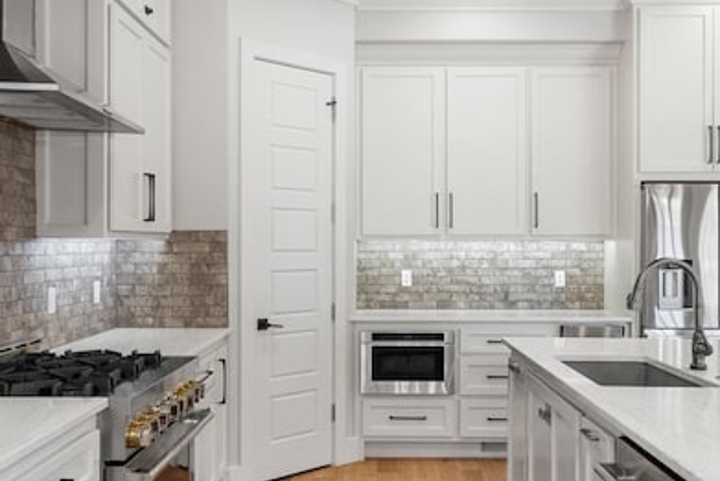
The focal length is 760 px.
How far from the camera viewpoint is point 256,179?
4283 millimetres

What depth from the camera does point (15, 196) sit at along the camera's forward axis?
3113mm

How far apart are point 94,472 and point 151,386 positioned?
0.37 metres

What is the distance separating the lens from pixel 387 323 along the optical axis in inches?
190

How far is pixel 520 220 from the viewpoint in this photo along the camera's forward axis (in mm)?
5155

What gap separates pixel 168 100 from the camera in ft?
13.5

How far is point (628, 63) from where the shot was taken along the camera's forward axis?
495cm

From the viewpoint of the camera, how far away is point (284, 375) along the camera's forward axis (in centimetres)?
439

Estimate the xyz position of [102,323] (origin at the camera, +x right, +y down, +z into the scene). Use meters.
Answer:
(-1.34, 0.43, 3.99)

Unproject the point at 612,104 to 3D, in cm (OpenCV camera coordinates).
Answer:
(171, -92, 518)

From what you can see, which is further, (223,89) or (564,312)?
(564,312)

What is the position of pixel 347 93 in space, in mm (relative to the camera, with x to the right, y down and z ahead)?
(-79, -911, 4748)

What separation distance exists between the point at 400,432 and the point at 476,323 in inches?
33.3

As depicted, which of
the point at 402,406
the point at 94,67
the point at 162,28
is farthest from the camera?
the point at 402,406

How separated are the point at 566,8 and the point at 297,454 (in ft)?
10.9

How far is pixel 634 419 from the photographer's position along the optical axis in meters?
1.95

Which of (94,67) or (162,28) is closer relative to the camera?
(94,67)

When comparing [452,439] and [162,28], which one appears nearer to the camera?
[162,28]

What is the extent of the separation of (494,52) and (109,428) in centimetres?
383

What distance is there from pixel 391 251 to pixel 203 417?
8.77ft

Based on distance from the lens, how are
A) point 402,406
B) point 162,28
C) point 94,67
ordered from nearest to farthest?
point 94,67 < point 162,28 < point 402,406

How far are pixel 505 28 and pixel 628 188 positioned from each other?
4.35 ft

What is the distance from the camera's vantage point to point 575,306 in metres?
5.37
